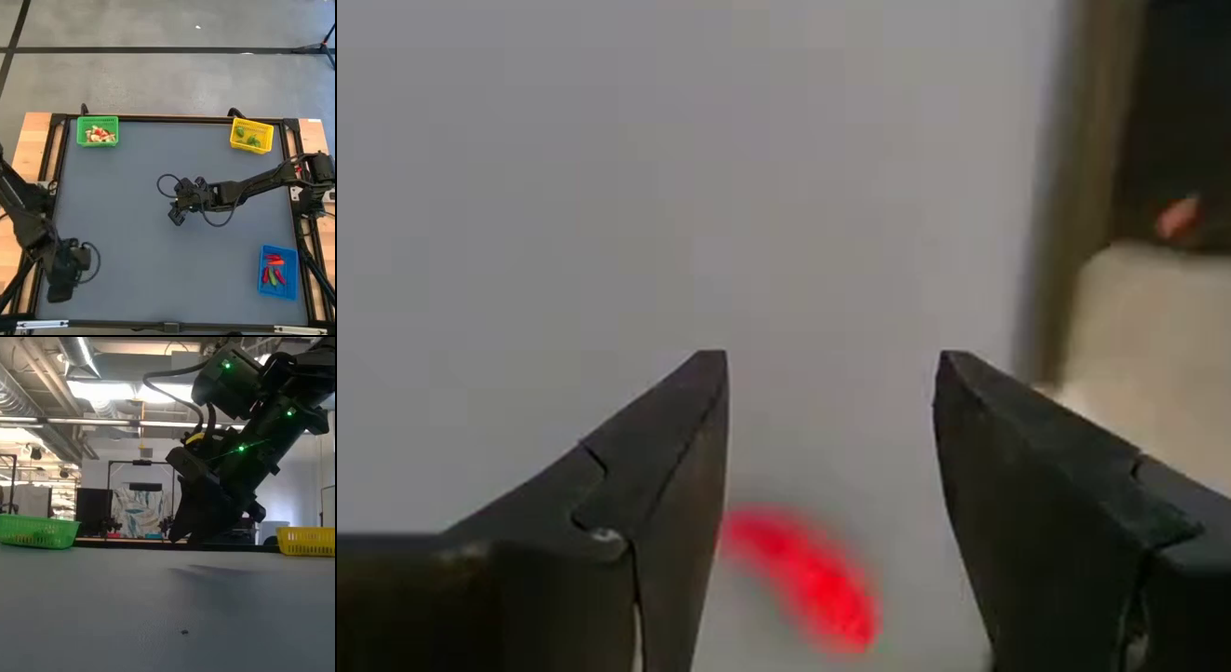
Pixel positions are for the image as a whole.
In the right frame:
**Question:** Is the gripper's aim off the red chili at column 803, row 576 by no more than 2 inches? Write 1 for yes and 0 for no.
**Answer:** 0

